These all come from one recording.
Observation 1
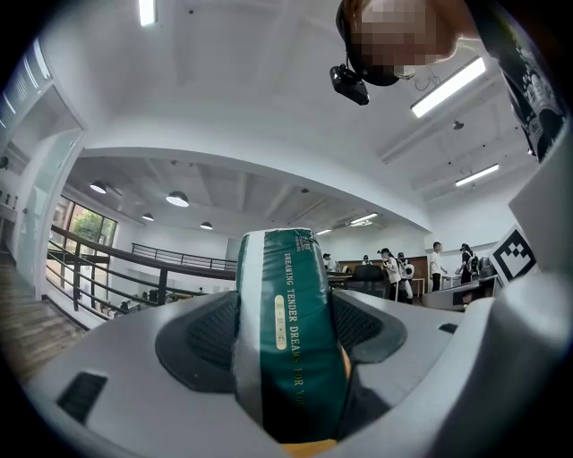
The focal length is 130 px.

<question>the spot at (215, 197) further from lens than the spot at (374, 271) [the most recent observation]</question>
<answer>Yes.</answer>
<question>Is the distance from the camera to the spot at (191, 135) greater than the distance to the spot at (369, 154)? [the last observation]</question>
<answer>No.</answer>
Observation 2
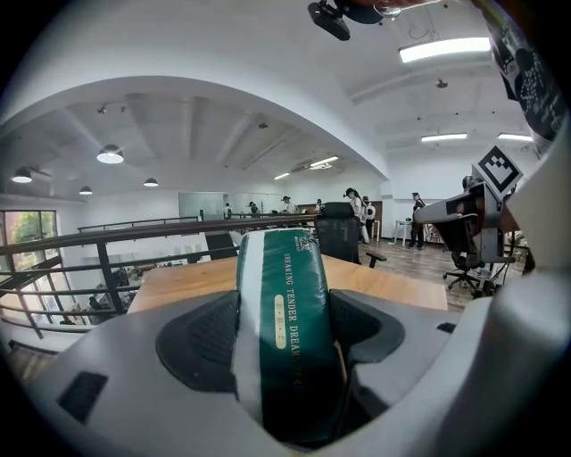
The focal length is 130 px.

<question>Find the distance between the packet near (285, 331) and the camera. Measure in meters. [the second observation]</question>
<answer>Roughly 0.07 m.</answer>
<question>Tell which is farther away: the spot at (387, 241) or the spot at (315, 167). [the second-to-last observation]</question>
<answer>The spot at (387, 241).</answer>
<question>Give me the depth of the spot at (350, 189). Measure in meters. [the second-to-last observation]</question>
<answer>Roughly 1.80 m.</answer>
